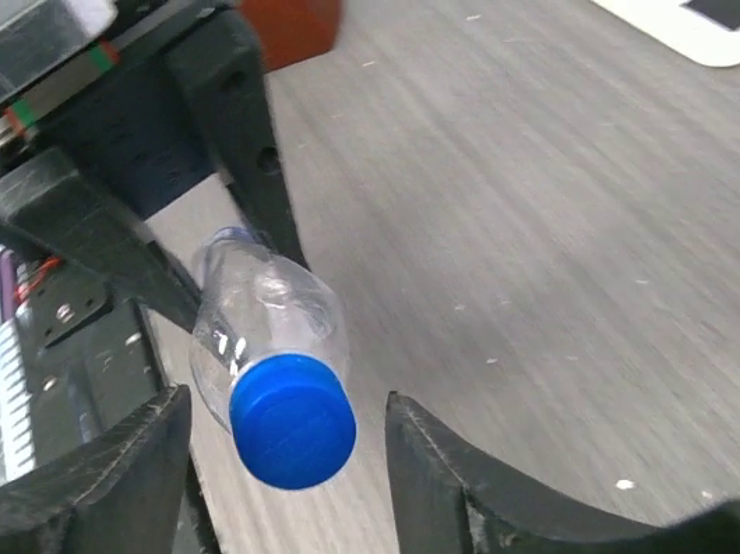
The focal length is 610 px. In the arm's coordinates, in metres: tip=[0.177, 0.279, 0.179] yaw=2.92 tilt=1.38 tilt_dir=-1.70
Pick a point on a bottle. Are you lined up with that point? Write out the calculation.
Bottle: pixel (270, 331)
Where the gripper would land if it went straight down: (284, 405)
Gap right in the picture: about -0.006 m
Gap up in the picture: about 0.024 m
Picture right, in the arm's axes = (cos(yaw), sin(yaw)) = (cos(2.92), sin(2.92)) = (-0.976, 0.220)
Picture up, in the arm's axes = (-sin(yaw), cos(yaw)) = (-0.220, -0.976)
Move = gap right * picture right + gap up * picture up = -0.006 * (-0.976, 0.220) + 0.024 * (-0.220, -0.976) = (0.001, -0.025) m
Goal = tip + move = (0.177, 0.279) + (0.001, -0.025) = (0.178, 0.254) m
Length of the move = sqrt(0.001^2 + (-0.025)^2) = 0.025 m
Lined up (within 0.02 m)? 0.025 >= 0.02, so no
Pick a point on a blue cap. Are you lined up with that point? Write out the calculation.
Blue cap: pixel (295, 431)
Where the gripper would land if it went straight down: (284, 405)
Gap right in the picture: about 0.005 m
Gap up in the picture: about -0.009 m
Picture right, in the arm's axes = (cos(yaw), sin(yaw)) = (cos(2.92), sin(2.92)) = (-0.976, 0.220)
Picture up, in the arm's axes = (-sin(yaw), cos(yaw)) = (-0.220, -0.976)
Move = gap right * picture right + gap up * picture up = 0.005 * (-0.976, 0.220) + (-0.009) * (-0.220, -0.976) = (-0.003, 0.010) m
Goal = tip + move = (0.177, 0.279) + (-0.003, 0.010) = (0.174, 0.289) m
Length of the move = sqrt((-0.003)^2 + 0.010^2) = 0.010 m
Lined up (within 0.02 m)? 0.010 < 0.02, so yes
